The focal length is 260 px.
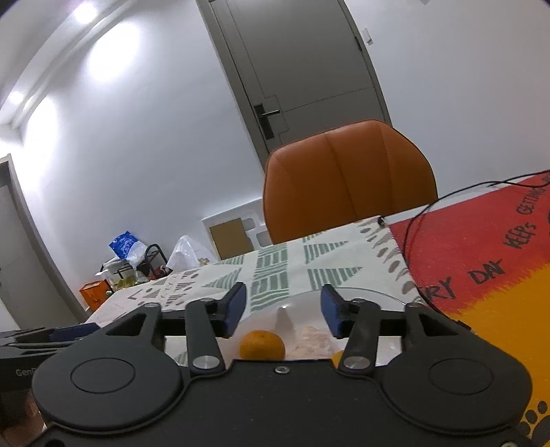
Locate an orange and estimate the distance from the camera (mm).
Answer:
(262, 345), 216 mm

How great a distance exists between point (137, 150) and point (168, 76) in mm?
577

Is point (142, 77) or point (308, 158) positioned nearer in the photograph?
point (308, 158)

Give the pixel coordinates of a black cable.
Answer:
[430,206]

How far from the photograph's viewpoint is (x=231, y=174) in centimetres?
164.2

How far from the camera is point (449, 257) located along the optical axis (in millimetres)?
281

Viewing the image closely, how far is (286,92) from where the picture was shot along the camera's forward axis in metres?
1.42

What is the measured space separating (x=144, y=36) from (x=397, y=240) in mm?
2032

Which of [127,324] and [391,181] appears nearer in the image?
[127,324]

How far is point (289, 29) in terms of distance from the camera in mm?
1257

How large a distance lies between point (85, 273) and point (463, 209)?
9.610 feet

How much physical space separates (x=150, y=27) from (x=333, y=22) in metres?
1.28

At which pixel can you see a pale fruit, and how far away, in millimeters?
(311,339), 227 millimeters

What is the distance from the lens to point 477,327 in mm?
175

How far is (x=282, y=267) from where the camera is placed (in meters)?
0.40

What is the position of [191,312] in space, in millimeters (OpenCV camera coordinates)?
(-32, 30, 83)

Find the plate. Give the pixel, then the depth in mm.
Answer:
[299,303], 257 mm

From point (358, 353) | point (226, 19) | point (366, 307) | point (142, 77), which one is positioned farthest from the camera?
point (142, 77)

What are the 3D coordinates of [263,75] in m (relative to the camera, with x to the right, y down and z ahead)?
(-0.119, -0.935, 1.388)

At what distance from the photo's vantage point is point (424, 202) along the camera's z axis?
0.61 meters

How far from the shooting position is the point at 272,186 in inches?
25.81
